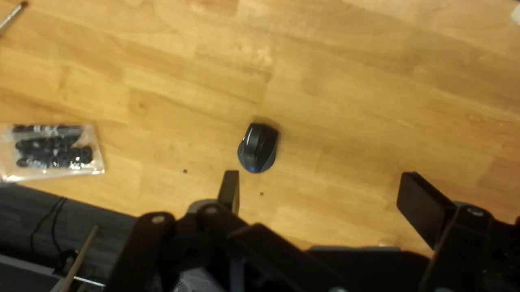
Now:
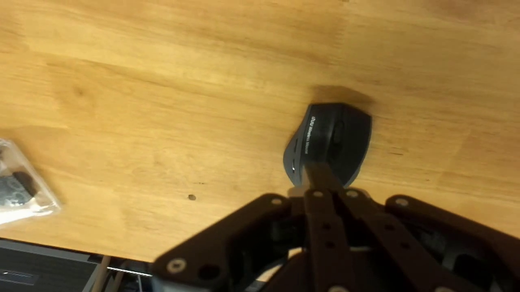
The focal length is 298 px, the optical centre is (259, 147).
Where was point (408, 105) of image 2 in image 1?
[295, 129]
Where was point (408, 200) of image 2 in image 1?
on the gripper
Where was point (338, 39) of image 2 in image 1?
[264, 96]
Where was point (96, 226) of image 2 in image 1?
[121, 189]
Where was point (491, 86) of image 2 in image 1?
[328, 124]
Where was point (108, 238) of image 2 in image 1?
[125, 198]
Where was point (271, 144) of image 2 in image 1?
[232, 143]
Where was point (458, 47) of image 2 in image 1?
[312, 106]
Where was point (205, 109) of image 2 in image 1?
[202, 121]
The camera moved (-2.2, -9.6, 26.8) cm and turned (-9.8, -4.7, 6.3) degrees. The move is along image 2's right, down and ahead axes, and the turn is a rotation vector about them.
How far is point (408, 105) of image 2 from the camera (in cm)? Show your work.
Same point in image 1: (295, 129)
Lens distortion: small
Corrected for the turn = (295, 129) rotated by (9.8, 4.7, -6.3) degrees = (316, 71)
Parallax in x = 316 − 408 = -92 px
Pixels from centre = 316 − 259 = 57 px
Depth = (focal length × move right − pixels from centre × move ahead) ÷ parallax = (298 × (-2.2) − 57 × 26.8) ÷ (-92) = (-655.6 − 1527.6) ÷ (-92) = -2183.2 ÷ (-92) = 23.7 cm
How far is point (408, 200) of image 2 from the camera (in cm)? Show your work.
Same point in image 1: it moves with the camera, so can't triangulate
Depth by eye ≈ 11.9 cm
